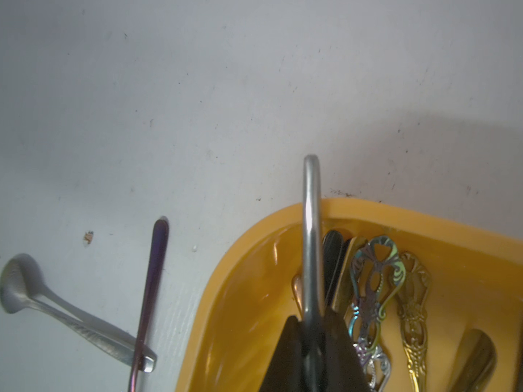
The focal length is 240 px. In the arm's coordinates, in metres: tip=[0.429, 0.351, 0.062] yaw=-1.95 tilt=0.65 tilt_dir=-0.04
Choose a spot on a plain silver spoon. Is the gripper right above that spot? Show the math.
Plain silver spoon: pixel (16, 299)
Going straight down, the gripper lands at: (317, 289)
Error right in the image: about -0.247 m
Error up in the image: about -0.024 m
Image right, in the arm's axes = (cos(yaw), sin(yaw)) = (cos(-1.95), sin(-1.95)) = (-0.370, -0.929)
Image up, in the arm's axes = (-sin(yaw), cos(yaw)) = (0.929, -0.370)
Move = error right * image right + error up * image up = -0.247 * (-0.370, -0.929) + (-0.024) * (0.929, -0.370) = (0.069, 0.238) m
New position = tip + move = (0.429, 0.351) + (0.069, 0.238) = (0.498, 0.589) m
Length of the move = sqrt(0.069^2 + 0.238^2) = 0.248 m
Lined up (within 0.02 m)? 0.248 >= 0.02, so no
